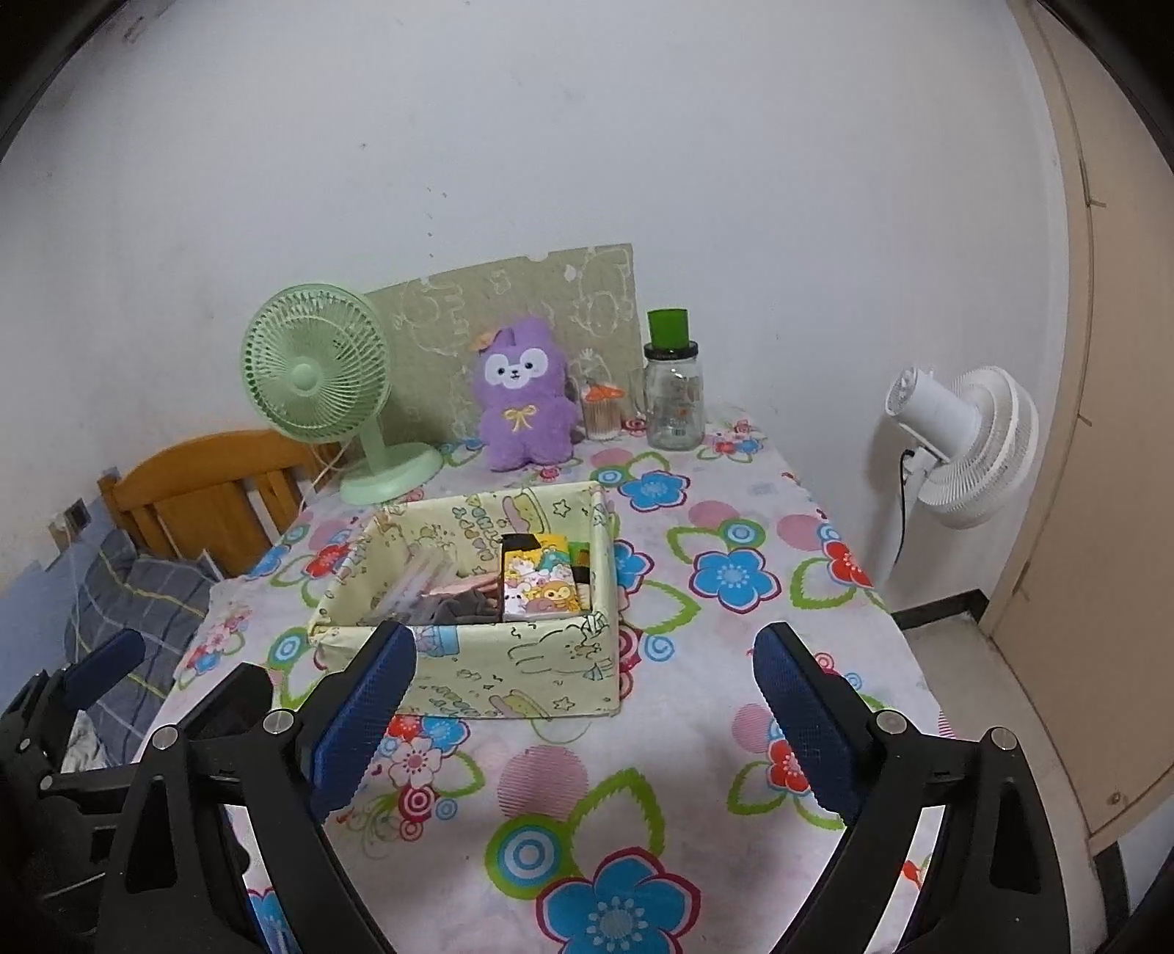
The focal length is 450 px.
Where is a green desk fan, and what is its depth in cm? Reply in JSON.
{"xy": [315, 352], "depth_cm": 44.7}
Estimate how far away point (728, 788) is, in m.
0.220
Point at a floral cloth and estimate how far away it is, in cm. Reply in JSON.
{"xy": [674, 826], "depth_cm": 20.6}
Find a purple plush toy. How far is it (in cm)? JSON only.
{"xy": [519, 379], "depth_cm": 59.5}
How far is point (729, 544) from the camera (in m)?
0.418
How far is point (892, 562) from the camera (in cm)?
70.8
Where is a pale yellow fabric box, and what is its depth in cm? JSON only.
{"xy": [552, 667], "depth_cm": 24.5}
